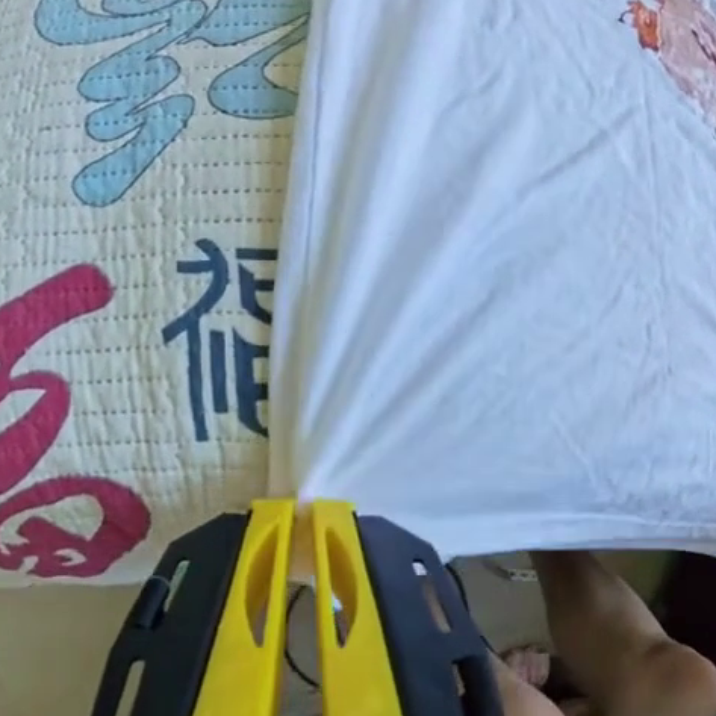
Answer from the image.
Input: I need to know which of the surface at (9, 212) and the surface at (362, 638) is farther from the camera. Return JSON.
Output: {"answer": "surface at (9, 212)"}
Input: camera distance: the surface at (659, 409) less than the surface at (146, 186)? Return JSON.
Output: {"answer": false}
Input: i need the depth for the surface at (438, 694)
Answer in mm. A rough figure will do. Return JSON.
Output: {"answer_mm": 56}
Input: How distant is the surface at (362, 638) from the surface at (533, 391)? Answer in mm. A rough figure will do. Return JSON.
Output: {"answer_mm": 156}
